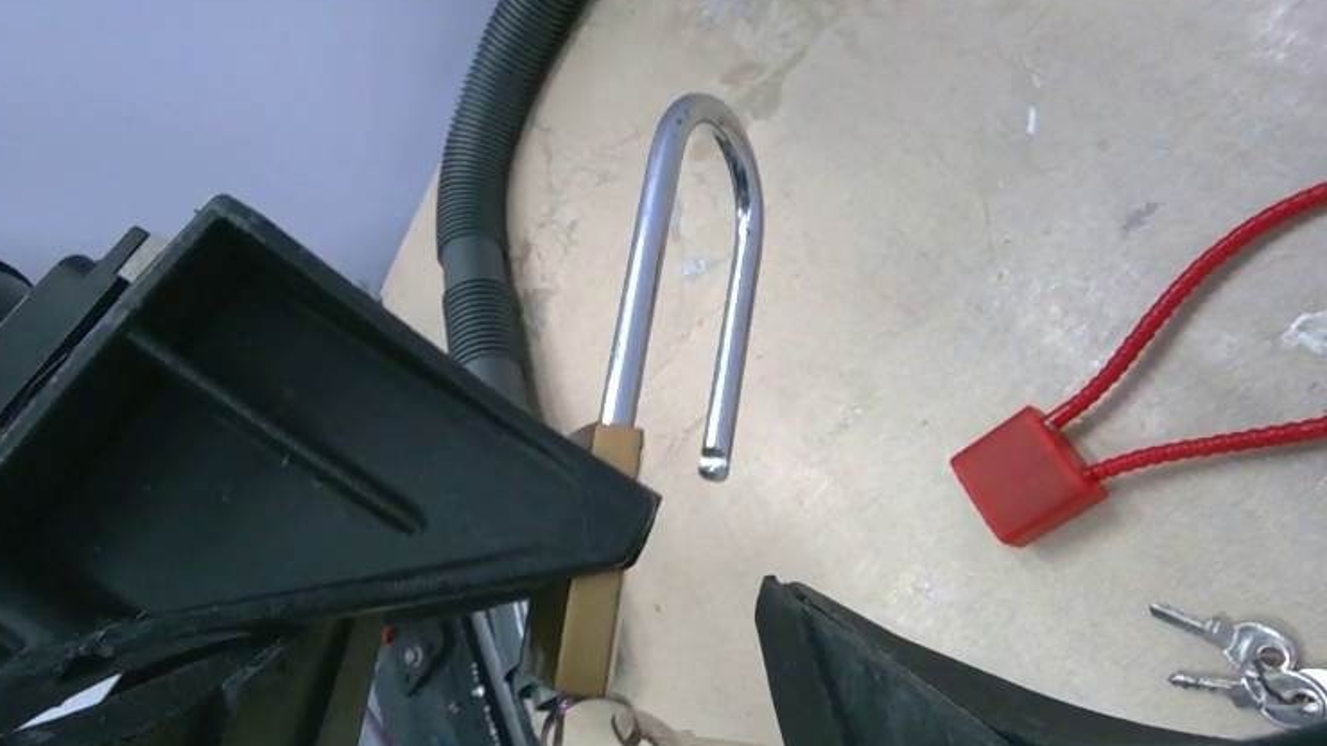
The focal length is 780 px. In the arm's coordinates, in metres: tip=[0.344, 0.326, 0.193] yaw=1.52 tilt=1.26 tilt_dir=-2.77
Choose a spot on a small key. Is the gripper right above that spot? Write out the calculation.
Small key: pixel (1250, 641)
Where the gripper would land: (571, 566)
Error right in the image ≈ 0.064 m
Error up in the image ≈ -0.016 m
Image right, in the arm's axes = (cos(yaw), sin(yaw)) = (cos(1.52), sin(1.52)) = (0.051, 0.999)
Image up, in the arm's axes = (-sin(yaw), cos(yaw)) = (-0.999, 0.051)
Move = error right × image right + error up × image up = 0.064 × (0.051, 0.999) + (-0.016) × (-0.999, 0.051) = (0.019, 0.063) m
New position = tip + move = (0.344, 0.326) + (0.019, 0.063) = (0.363, 0.389) m
Distance to move = √(0.019² + 0.063²) = 0.066 m
Lined up (within 0.02 m)? 0.066 ≥ 0.02, so no
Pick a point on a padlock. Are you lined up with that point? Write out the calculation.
Padlock: pixel (574, 610)
Where the gripper would land: (571, 566)
Error right in the image ≈ 0.017 m
Error up in the image ≈ -0.008 m
Image right, in the arm's axes = (cos(yaw), sin(yaw)) = (cos(1.52), sin(1.52)) = (0.051, 0.999)
Image up, in the arm's axes = (-sin(yaw), cos(yaw)) = (-0.999, 0.051)
Move = error right × image right + error up × image up = 0.017 × (0.051, 0.999) + (-0.008) × (-0.999, 0.051) = (0.009, 0.017) m
New position = tip + move = (0.344, 0.326) + (0.009, 0.017) = (0.353, 0.343) m
Distance to move = √(0.009² + 0.017²) = 0.019 m
Lined up (within 0.02 m)? 0.019 < 0.02, so yes
